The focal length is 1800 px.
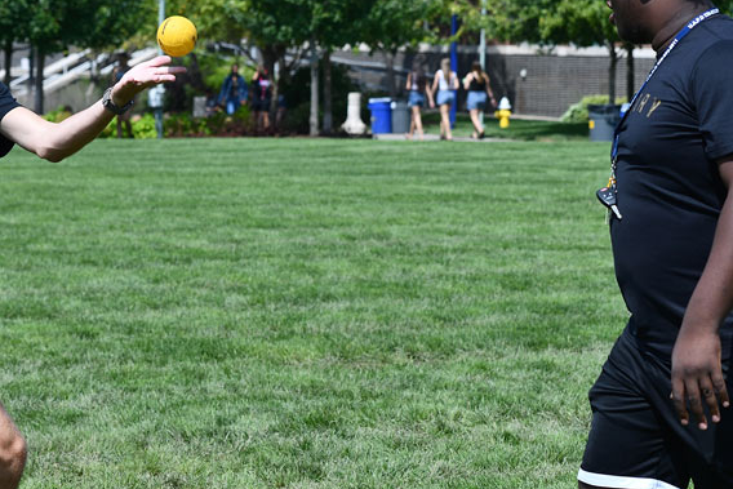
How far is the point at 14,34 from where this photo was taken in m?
41.8

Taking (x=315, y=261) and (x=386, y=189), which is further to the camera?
(x=386, y=189)

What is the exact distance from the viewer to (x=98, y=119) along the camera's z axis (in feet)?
17.4

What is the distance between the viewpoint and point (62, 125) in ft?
17.4

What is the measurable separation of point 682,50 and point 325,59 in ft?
137

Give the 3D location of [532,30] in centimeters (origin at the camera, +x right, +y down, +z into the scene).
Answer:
(424, -548, 4610)

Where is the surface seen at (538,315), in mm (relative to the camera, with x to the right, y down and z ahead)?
(1149, 474, 12033)

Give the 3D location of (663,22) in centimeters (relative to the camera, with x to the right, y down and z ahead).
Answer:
(70, -52, 426)

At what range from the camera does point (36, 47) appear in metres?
42.9

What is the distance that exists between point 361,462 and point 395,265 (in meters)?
7.19

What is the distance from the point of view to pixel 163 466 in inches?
302

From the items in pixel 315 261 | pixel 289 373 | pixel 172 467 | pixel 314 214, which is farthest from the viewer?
pixel 314 214

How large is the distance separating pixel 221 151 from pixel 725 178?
29.2 metres

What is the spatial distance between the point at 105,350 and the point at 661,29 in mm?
6837

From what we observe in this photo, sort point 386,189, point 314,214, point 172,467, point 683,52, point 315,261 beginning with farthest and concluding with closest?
point 386,189 → point 314,214 → point 315,261 → point 172,467 → point 683,52

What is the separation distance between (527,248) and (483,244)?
48cm

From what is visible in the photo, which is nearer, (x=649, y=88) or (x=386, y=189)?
(x=649, y=88)

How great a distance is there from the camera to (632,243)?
422 centimetres

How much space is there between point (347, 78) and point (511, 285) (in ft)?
125

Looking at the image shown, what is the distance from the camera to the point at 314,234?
17.3 metres

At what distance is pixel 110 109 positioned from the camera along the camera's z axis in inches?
210

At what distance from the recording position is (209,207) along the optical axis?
2030 cm
